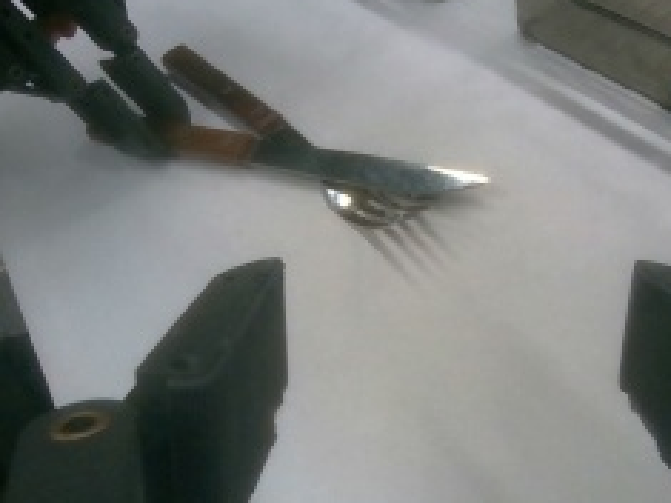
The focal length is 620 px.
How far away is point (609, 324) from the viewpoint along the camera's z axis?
0.604ft

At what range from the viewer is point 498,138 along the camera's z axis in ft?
0.81

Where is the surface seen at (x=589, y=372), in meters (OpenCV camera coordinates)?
(0.076, 0.036, 0.177)

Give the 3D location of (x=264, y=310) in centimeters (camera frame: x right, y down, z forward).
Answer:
(-1.0, 0.8, 8.7)

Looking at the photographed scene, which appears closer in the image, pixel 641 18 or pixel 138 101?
pixel 641 18

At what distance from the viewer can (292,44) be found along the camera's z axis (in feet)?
1.08

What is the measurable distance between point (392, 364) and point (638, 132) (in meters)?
0.13

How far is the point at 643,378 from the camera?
0.09m

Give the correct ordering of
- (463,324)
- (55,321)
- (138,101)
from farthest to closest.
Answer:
1. (138,101)
2. (55,321)
3. (463,324)

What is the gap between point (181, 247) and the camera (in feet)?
0.85

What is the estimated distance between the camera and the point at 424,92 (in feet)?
0.91

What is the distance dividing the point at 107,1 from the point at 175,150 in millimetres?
67

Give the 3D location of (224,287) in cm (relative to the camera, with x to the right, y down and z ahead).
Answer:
(-1.6, 0.5, 9.1)

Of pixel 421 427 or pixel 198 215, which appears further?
pixel 198 215

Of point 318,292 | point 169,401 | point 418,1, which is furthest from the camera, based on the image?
point 418,1

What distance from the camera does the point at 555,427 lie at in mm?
171

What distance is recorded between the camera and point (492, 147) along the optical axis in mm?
244

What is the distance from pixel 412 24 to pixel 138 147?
0.475ft

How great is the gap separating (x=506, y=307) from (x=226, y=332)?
0.457 ft

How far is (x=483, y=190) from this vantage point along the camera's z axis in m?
0.23

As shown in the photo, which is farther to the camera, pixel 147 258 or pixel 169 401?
pixel 147 258

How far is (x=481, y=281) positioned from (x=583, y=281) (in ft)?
0.11

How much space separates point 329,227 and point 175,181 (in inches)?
3.30
